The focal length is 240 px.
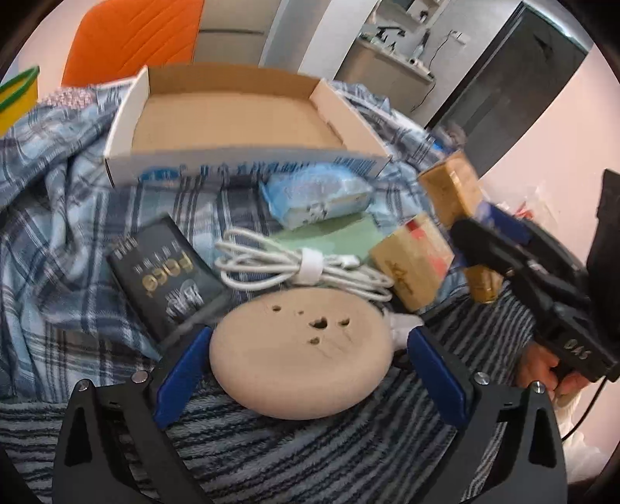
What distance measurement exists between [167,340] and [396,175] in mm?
269

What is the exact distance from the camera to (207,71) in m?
0.201

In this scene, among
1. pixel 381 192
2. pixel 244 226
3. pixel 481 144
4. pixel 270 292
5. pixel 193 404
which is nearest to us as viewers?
pixel 193 404

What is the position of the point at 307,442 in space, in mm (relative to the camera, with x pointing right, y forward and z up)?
(0, 71, -70)

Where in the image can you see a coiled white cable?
(295, 264)

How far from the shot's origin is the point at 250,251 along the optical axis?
126 millimetres

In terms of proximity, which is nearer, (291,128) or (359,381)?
(359,381)

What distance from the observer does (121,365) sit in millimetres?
89

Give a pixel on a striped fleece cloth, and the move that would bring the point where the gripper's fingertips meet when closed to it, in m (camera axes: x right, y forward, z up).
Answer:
(271, 458), offset (-0.013, -0.067, -0.038)

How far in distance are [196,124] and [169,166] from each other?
0.100 metres

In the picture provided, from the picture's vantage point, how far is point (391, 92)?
4.143ft

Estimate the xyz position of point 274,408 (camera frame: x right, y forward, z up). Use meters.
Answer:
(-0.012, 0.070, -0.051)

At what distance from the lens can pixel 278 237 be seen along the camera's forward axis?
15.8 centimetres

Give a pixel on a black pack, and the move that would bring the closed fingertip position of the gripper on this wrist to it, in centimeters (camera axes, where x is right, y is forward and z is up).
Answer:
(167, 271), offset (-7.0, -2.7, 2.8)

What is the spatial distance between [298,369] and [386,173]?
0.241 m

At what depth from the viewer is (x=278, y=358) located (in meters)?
0.083

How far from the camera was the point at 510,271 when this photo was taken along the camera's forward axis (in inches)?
3.30

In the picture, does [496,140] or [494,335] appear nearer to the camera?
[494,335]

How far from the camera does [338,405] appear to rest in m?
0.073

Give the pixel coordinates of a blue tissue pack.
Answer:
(318, 198)

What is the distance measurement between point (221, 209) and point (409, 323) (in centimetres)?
14.6
